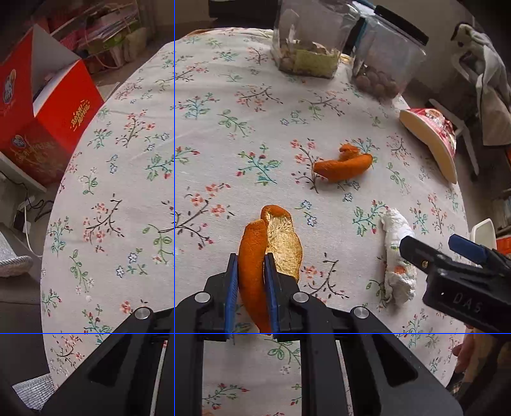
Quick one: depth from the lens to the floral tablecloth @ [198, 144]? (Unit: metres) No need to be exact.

0.18 m

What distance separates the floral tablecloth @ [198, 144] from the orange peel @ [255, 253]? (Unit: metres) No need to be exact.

0.12 m

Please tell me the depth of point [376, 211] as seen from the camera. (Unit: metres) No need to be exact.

0.17 m

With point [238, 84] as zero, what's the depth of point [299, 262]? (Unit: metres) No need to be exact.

-0.09 m

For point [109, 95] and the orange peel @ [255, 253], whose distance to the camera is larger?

point [109, 95]

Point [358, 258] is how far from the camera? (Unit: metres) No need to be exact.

0.15 m

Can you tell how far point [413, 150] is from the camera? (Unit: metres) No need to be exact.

0.21 m

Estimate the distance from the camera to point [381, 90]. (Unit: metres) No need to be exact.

0.22 m

